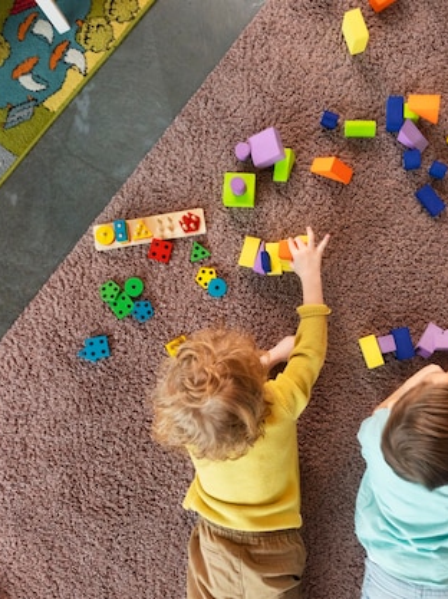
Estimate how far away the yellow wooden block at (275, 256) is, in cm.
113.8
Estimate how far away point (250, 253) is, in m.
1.15
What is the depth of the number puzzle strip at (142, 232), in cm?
117.2
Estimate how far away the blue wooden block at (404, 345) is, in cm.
111.8
